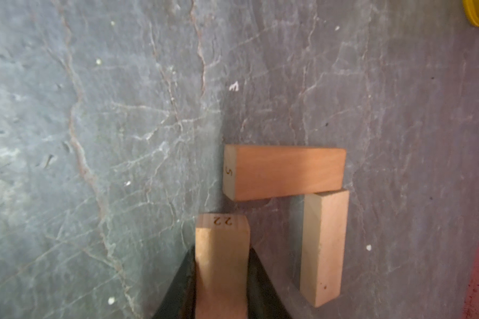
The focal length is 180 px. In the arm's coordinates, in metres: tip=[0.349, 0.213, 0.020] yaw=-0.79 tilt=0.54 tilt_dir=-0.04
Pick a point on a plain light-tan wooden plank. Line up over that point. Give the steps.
Plain light-tan wooden plank: at (325, 206)
Going straight down, the gripper lands at: (219, 260)
Error right in the picture ≈ 0.069 m
Error up in the picture ≈ 0.020 m
Picture right, in the arm's axes = (cos(yaw), sin(yaw)) = (cos(-0.79), sin(-0.79)) = (0.704, -0.710)
Picture up, in the arm's axes = (-sin(yaw), cos(yaw)) = (0.710, 0.704)
Move = error right × picture right + error up × picture up = 0.069 × (0.704, -0.710) + 0.020 × (0.710, 0.704) = (0.063, -0.035) m
Target = tip + move = (0.349, 0.213) + (0.063, -0.035) = (0.412, 0.178) m
Distance to move = √(0.063² + (-0.035)²) = 0.072 m
Lined up already (within 0.02 m)? 0.072 ≥ 0.02, so no
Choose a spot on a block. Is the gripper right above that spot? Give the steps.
Block: at (270, 171)
Going straight down, the gripper lands at: (219, 260)
Error right in the picture ≈ 0.025 m
Error up in the picture ≈ 0.043 m
Picture right, in the arm's axes = (cos(yaw), sin(yaw)) = (cos(-0.79), sin(-0.79)) = (0.704, -0.710)
Picture up, in the arm's axes = (-sin(yaw), cos(yaw)) = (0.710, 0.704)
Move = error right × picture right + error up × picture up = 0.025 × (0.704, -0.710) + 0.043 × (0.710, 0.704) = (0.048, 0.013) m
Target = tip + move = (0.349, 0.213) + (0.048, 0.013) = (0.397, 0.226) m
Distance to move = √(0.048² + 0.013²) = 0.050 m
Lined up (within 0.02 m)? 0.050 ≥ 0.02, so no
